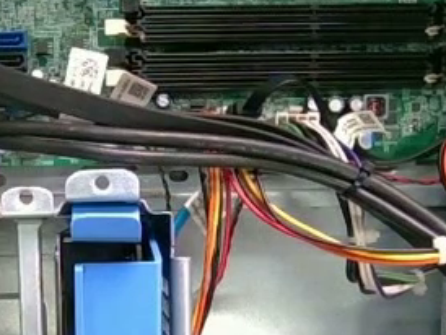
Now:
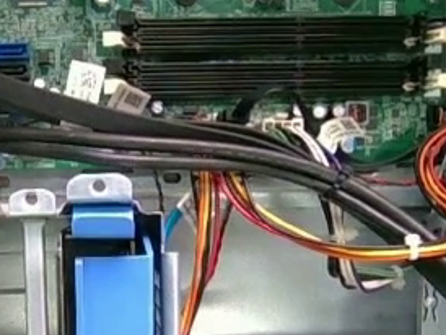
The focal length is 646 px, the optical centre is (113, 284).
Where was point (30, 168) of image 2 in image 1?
[27, 165]
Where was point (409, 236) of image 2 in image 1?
[437, 239]
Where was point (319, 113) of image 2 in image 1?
[336, 106]
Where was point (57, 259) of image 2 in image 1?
[55, 263]
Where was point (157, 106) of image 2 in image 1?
[162, 99]
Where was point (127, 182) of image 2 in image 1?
[134, 179]
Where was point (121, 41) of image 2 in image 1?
[124, 29]
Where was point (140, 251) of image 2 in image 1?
[147, 256]
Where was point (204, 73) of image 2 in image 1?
[212, 64]
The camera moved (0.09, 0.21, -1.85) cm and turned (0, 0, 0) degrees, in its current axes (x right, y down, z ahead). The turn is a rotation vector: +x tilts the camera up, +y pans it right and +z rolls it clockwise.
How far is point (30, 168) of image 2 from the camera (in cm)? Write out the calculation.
Same point in image 1: (27, 165)
Lens distortion: small
With the camera's turn undone = (27, 165) rotated by (0, 0, 0) degrees = (27, 165)
Shift in x = 27 - 30 = -3 px, too small to triangulate
Estimated depth ≈ 31.1 cm
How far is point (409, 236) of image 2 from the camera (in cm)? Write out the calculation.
Same point in image 1: (437, 239)
Lens distortion: small
With the camera's turn undone = (437, 239) rotated by (0, 0, 0) degrees = (437, 239)
Shift in x = 437 - 409 = 28 px
Pixels from centre = 437 - 113 = 324 px
Depth = (focal length × move right - pixels from centre × move ahead) / shift = (646 × 0.09 - 324 × (-1.85)) / 28 = (58.14 - (-599.4)) / 28 = 657.54 / 28 = 23.5 cm
